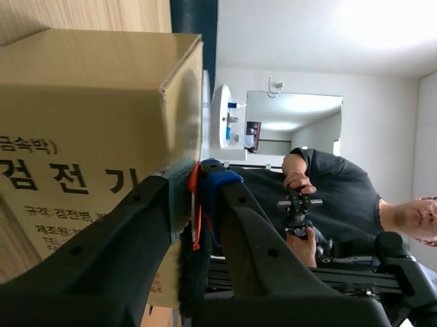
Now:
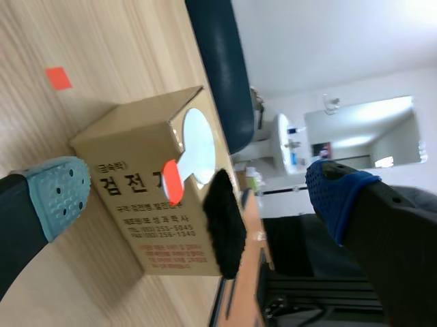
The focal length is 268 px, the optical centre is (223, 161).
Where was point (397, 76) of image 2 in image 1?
[336, 76]
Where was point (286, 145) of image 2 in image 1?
[224, 118]
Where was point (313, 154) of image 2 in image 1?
[246, 132]
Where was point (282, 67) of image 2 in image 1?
[237, 37]
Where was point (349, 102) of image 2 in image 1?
[289, 89]
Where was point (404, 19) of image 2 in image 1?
[358, 24]
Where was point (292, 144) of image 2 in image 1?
[229, 119]
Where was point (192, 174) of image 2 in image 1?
hidden
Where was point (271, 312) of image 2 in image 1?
hidden
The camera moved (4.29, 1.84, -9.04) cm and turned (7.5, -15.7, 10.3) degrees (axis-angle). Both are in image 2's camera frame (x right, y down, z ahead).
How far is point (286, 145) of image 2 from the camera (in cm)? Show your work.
Same point in image 1: (224, 118)
Lens distortion: small
Corrected for the turn = (224, 118) rotated by (-7.5, 15.7, -10.3) degrees = (294, 146)
Disparity in x = 294 − 286 = 8 px, too small to triangulate
Depth by eye ≈ 239.0 cm
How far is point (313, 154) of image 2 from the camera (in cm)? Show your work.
Same point in image 1: (246, 132)
Lens distortion: small
Corrected for the turn = (246, 132) rotated by (-7.5, 15.7, -10.3) degrees = (320, 156)
Disparity in x = 320 − 313 = 7 px, too small to triangulate
Depth by eye ≈ 275.8 cm
